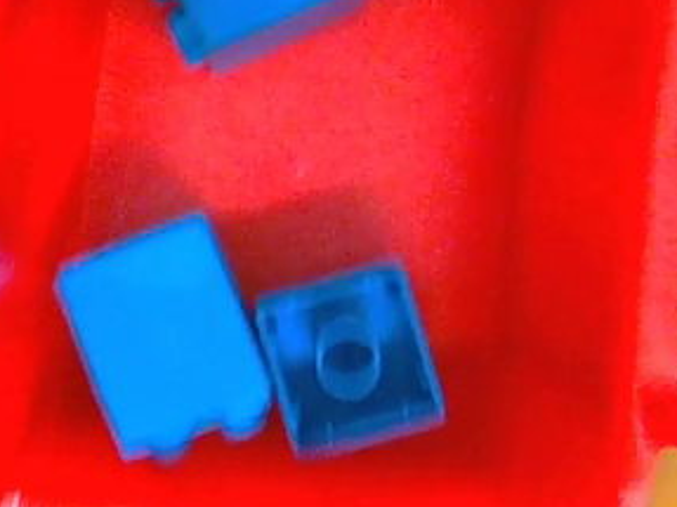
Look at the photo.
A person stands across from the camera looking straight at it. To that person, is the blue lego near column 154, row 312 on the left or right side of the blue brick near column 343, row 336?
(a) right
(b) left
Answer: a
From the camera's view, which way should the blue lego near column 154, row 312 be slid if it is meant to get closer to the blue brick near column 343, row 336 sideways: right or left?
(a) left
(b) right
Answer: b
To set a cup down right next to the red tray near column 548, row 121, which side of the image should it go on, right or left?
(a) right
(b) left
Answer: a
